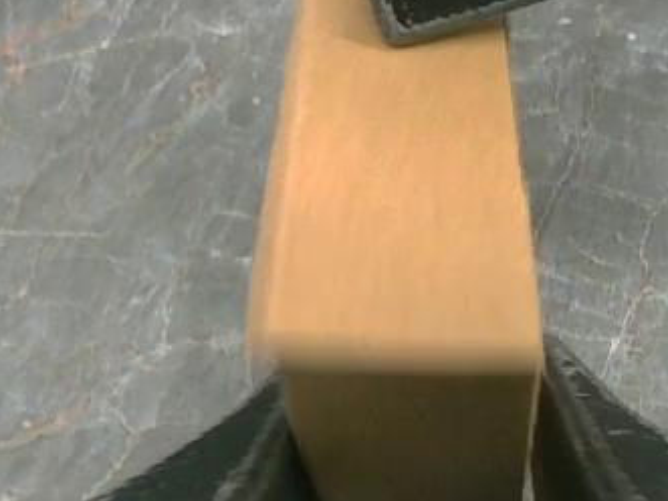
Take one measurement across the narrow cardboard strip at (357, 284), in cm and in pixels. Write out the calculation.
Real size ≈ 2.9 cm
Endpoints: (255, 275), (537, 300)
Size in pixels = sqrt((537 - 255)^2 + (300 - 275)^2) = 283 px
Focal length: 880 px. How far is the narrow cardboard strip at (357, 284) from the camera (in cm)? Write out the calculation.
Distance = focal length * real size / size in pixels = 880 * 2.9 / 283 = 9.0 cm
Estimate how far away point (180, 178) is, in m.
0.277
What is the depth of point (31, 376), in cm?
24.0
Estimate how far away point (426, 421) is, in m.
0.095
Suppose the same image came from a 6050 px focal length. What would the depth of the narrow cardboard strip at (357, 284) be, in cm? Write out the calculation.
Distance = focal length * real size / size in pixels = 6050 * 2.9 / 283 = 62.0 cm
